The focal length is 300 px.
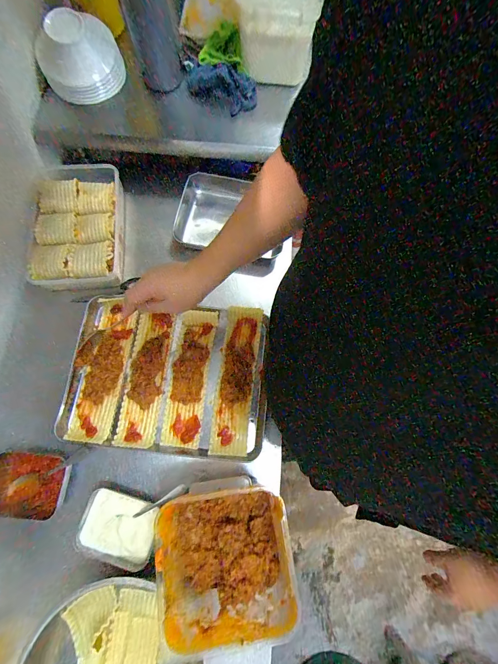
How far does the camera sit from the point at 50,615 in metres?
0.43

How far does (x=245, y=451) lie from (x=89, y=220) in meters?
0.59

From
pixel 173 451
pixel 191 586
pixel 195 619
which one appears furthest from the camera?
pixel 173 451

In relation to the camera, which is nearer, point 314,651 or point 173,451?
point 173,451

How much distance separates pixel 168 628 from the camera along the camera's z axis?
15.60 inches

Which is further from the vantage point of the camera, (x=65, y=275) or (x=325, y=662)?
(x=325, y=662)

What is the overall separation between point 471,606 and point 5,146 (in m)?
2.06

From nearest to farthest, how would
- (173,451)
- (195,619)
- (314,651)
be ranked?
(195,619) → (173,451) → (314,651)

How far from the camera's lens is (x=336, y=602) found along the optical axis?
117.3 centimetres

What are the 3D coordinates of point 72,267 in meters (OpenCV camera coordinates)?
(-0.362, -0.132, 0.616)

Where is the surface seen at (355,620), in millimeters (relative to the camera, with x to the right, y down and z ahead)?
(413, 1119, 1165)

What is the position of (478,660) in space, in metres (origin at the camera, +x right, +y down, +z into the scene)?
(0.798, 1.143, 1.049)

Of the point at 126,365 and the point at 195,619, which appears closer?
the point at 195,619

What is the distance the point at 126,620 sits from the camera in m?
0.50

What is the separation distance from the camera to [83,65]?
0.61m

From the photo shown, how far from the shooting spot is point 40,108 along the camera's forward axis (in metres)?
0.63

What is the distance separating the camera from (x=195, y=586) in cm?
47.1

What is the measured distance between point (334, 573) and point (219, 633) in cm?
104.6

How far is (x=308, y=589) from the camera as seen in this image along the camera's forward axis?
3.817 feet

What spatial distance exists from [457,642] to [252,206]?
1.66 metres

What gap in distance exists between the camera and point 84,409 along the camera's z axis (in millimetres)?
595

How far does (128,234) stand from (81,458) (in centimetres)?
48.7

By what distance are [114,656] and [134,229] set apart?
795mm
